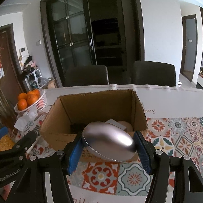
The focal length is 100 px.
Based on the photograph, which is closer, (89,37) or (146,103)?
(146,103)

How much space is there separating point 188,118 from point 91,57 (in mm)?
1486

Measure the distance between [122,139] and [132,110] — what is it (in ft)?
0.733

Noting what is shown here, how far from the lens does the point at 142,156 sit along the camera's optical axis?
0.074 m

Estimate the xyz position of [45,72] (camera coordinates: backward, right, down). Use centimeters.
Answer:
(-167.5, -108.8, -56.5)

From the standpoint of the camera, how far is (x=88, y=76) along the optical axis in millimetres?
717

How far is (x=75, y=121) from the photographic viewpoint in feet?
1.166

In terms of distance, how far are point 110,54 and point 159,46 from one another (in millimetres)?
888

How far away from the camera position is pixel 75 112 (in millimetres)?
329

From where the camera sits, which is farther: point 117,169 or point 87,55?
point 87,55

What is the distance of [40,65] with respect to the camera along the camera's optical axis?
160.2 cm

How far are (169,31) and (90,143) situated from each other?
1.540 m

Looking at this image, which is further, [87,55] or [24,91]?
[24,91]

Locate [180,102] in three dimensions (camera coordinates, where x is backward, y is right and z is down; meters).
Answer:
(-0.400, 0.404, 0.002)

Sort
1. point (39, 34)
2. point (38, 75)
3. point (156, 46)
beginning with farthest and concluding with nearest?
point (38, 75) → point (39, 34) → point (156, 46)

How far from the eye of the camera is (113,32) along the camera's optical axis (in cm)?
136.0

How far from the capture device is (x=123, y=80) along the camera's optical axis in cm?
170.5

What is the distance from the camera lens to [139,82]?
0.748 m

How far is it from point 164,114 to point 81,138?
0.394m

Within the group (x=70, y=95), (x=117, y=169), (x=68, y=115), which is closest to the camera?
(x=117, y=169)

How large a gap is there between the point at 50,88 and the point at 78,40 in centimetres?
97.2

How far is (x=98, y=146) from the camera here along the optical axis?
8.6cm

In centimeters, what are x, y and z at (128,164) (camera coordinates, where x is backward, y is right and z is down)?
(-23.4, 7.5, 17.7)
